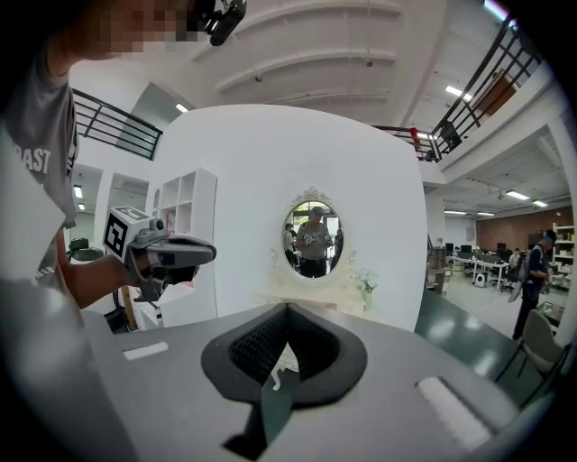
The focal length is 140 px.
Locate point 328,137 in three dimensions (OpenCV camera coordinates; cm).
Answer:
(34.1, -80.9, 99.3)

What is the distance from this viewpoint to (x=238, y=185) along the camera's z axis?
1206mm

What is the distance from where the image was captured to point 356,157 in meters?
0.93

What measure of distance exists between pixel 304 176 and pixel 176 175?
1.85 meters

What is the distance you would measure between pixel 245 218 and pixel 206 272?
2.206 ft

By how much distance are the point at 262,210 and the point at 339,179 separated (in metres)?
0.66

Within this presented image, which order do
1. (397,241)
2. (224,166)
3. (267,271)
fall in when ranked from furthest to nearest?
(224,166)
(267,271)
(397,241)

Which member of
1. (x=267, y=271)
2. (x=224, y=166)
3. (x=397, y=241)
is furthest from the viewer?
(x=224, y=166)

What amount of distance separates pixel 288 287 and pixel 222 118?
2.14m

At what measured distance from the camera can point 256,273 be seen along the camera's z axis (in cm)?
111.6

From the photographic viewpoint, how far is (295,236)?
1.02 meters

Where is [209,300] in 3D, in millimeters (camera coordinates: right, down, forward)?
(-813, 702, 1205)

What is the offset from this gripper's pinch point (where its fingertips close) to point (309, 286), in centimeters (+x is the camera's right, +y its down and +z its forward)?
(16.5, 34.7, 86.5)

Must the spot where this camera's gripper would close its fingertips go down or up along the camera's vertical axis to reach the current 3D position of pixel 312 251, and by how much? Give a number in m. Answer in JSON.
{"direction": "down", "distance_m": 0.083}

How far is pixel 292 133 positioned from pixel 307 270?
46.77 inches

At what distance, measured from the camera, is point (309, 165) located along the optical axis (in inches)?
39.94

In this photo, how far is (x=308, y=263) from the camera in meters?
0.99

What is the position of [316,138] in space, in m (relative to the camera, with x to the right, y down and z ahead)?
(0.243, -0.809, 1.017)

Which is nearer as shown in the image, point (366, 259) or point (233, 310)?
point (366, 259)

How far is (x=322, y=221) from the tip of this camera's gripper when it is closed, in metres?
0.91

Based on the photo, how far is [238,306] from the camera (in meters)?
1.18

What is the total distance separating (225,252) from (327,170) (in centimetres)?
115.2

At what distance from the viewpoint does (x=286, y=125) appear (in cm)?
110.5

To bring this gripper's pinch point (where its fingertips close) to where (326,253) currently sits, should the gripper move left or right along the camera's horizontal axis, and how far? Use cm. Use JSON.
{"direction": "right", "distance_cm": 28.4}

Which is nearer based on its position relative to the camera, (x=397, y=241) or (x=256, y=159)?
(x=397, y=241)

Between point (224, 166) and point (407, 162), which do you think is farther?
point (224, 166)

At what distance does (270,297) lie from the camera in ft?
3.12
